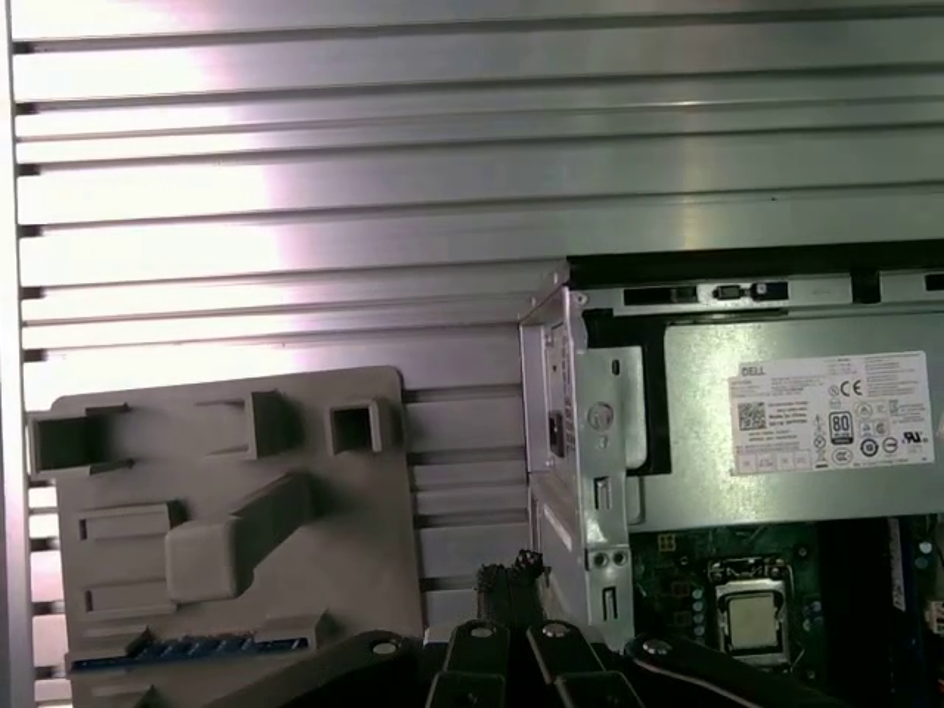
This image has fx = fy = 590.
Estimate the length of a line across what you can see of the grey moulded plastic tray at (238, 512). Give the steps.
Actual span ≈ 21.6 cm
Edges: (64, 560), (412, 526)
Span in the image = √((412 - 64)² + (560 - 526)²) = 350 px
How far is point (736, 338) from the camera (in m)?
0.217
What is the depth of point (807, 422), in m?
0.218
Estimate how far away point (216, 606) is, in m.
0.358
